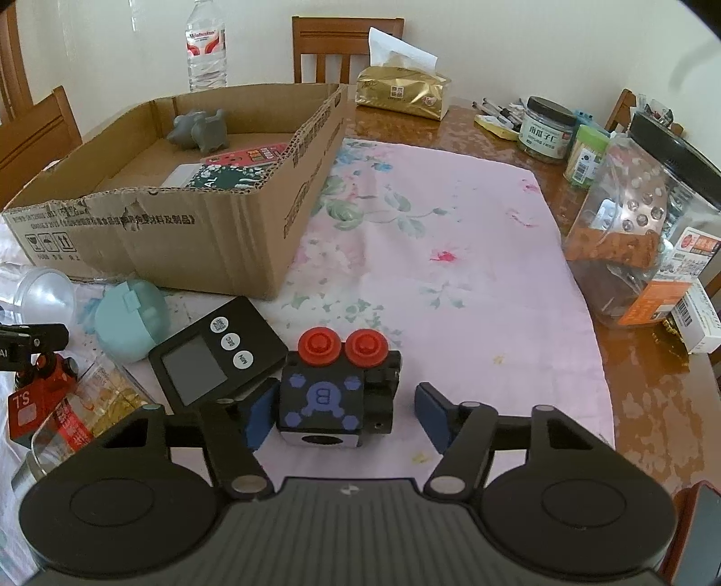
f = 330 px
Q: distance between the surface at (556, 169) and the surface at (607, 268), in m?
0.239
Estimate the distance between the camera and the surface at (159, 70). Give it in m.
0.990
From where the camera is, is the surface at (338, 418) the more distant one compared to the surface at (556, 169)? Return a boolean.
False
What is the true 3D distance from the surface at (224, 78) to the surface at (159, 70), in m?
1.061
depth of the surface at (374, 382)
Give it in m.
0.130
